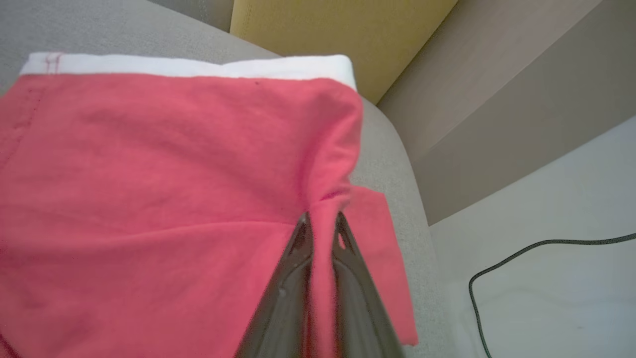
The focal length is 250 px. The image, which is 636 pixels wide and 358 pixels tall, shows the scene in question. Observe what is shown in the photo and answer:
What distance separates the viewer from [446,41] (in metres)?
0.388

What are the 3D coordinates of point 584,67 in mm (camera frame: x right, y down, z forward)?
(314, -156, 270)

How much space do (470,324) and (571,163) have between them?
1.170 ft

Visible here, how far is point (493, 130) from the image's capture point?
35.0cm

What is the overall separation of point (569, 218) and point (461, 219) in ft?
0.632

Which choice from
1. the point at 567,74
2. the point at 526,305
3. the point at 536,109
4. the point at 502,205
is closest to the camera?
the point at 567,74

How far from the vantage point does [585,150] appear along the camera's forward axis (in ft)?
1.270

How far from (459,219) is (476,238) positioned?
2.30 inches

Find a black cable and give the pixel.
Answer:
[518, 253]

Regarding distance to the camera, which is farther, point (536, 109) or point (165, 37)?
point (536, 109)

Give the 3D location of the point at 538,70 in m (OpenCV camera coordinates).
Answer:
(0.261, -0.152, 0.278)

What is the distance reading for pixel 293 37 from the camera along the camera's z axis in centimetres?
37.6

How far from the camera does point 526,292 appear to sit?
1.406 feet

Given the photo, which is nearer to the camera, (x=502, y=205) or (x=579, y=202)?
(x=579, y=202)

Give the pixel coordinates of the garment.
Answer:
(149,174)

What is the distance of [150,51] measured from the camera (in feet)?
0.732

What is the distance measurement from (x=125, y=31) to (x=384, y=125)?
0.342 meters

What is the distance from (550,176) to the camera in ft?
1.405

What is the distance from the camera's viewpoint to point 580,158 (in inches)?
15.45
